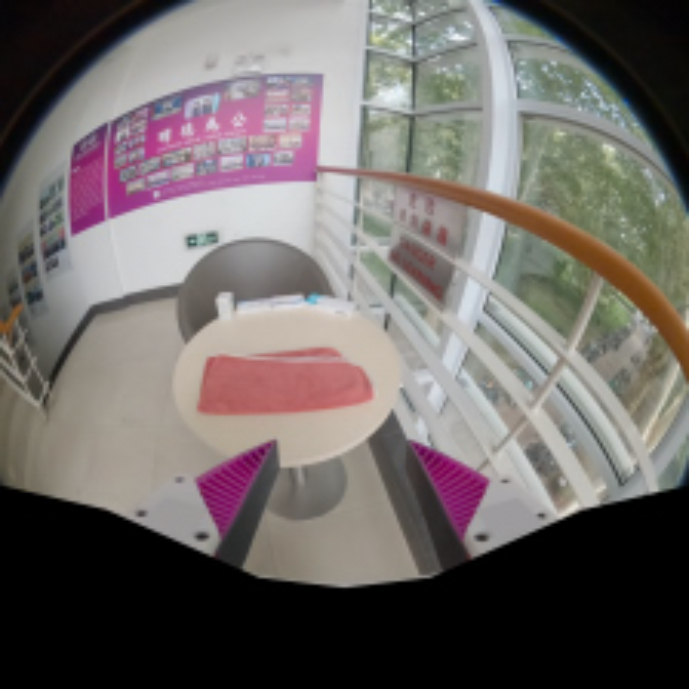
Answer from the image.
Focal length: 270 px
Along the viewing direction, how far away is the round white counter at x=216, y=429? about 0.49 m
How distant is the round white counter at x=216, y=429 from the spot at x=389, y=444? about 0.88 m
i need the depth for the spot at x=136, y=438 about 1.14 m
